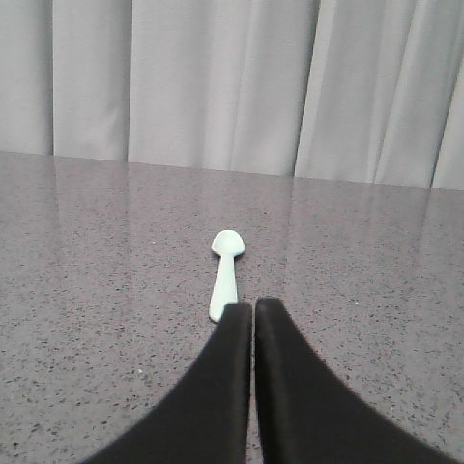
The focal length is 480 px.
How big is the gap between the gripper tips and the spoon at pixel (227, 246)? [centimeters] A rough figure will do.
35 cm
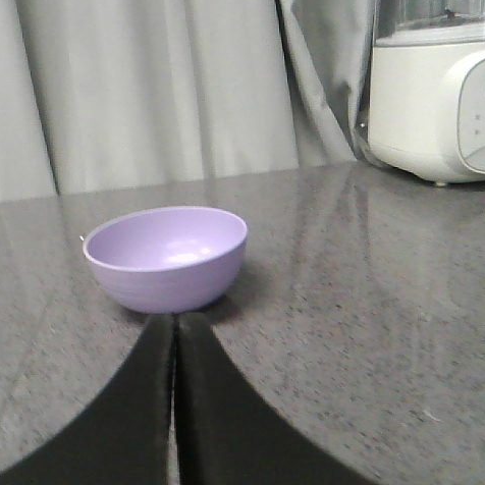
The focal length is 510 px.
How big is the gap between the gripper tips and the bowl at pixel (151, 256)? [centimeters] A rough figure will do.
34 cm
